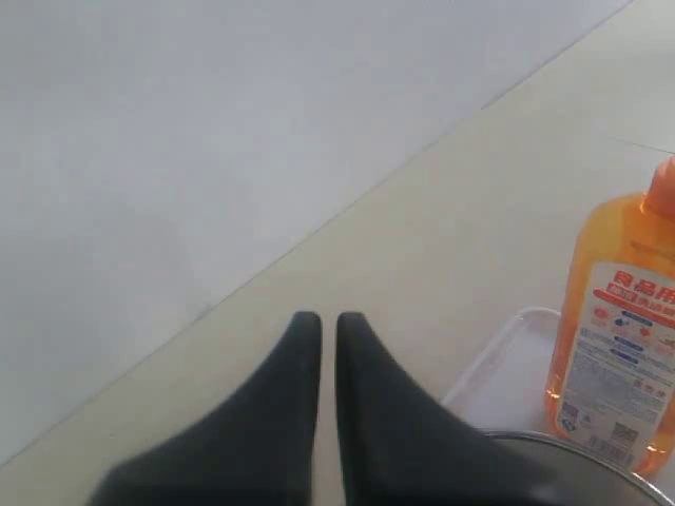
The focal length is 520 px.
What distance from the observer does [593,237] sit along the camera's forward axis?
31.0 cm

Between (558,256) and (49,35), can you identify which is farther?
(558,256)

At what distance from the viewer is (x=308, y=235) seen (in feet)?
2.177

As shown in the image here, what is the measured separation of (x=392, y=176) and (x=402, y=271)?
19.6cm

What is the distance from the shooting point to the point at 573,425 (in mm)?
375

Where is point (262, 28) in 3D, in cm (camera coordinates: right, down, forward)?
(-7.0, -19.2, 50.0)

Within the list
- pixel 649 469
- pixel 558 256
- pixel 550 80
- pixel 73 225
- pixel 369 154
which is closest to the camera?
pixel 649 469

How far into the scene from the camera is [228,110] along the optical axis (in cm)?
50.6

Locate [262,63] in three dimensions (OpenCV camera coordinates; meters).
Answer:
(-0.072, -0.164, 0.514)

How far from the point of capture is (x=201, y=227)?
534mm

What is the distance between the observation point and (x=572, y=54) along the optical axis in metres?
0.982

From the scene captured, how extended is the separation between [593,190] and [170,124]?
20.16 inches

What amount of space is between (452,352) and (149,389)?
29.9 cm

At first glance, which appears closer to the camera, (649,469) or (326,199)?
(649,469)

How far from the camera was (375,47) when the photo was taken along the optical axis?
624 millimetres

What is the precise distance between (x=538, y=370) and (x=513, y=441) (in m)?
0.122

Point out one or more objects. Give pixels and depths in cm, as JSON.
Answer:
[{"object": "tray", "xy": [506, 364], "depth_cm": 48.2}, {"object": "bottle", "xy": [622, 348], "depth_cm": 30.8}]

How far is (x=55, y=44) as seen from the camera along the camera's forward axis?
0.381 metres
